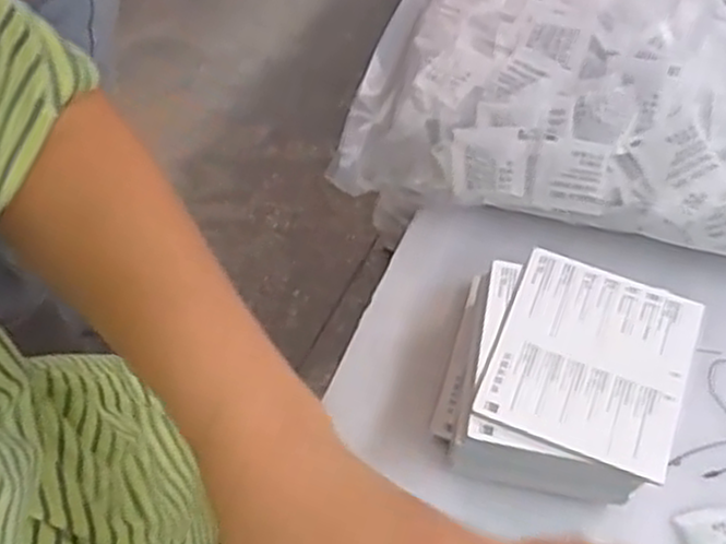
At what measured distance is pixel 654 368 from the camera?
0.41 m

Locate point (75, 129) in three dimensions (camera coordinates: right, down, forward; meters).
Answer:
(-0.116, -0.058, 0.344)

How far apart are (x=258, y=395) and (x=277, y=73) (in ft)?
5.00

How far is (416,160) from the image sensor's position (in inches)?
20.14

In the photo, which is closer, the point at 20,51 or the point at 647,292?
the point at 20,51

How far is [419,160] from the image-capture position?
510 mm

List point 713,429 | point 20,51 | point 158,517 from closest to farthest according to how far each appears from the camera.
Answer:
1. point 20,51
2. point 158,517
3. point 713,429

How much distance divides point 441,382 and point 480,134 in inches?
5.70

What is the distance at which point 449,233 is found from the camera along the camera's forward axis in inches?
20.27

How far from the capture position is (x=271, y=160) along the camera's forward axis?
1.59 meters

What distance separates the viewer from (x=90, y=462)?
378 mm

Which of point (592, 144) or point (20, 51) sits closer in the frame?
point (20, 51)

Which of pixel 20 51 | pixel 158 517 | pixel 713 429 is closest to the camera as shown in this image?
pixel 20 51

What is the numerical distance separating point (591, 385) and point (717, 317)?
0.428 ft

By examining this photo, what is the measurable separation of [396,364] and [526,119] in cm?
15.8

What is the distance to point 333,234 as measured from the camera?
4.928 feet

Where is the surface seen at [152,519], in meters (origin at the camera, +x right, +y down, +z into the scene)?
(-0.094, 0.111, 0.392)

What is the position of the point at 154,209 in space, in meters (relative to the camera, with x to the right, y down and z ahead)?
(-0.082, -0.025, 0.337)

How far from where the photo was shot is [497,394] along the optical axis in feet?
1.31

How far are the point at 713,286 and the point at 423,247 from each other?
17.4 cm

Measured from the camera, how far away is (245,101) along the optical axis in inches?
66.74

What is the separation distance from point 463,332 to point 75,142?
0.23 metres
